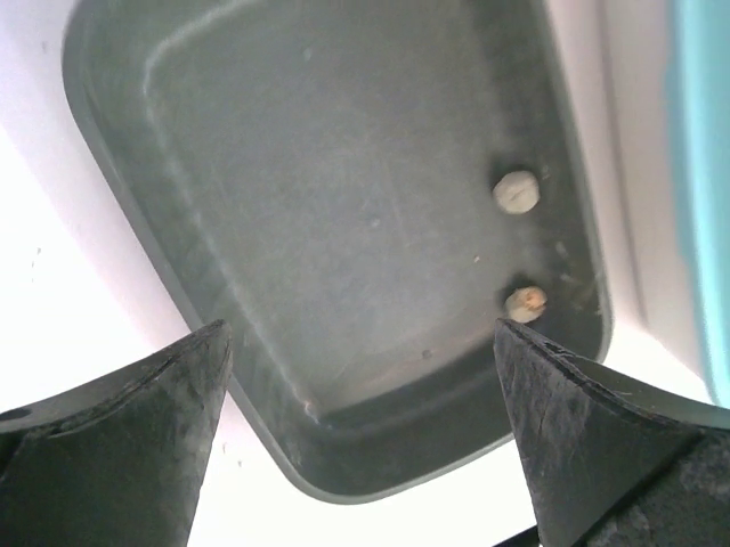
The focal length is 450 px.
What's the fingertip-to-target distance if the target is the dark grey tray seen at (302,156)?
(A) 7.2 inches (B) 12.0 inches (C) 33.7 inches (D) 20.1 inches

A

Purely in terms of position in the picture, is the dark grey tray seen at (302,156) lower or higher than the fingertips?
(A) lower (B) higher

B

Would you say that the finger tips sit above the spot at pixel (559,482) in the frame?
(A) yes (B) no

A

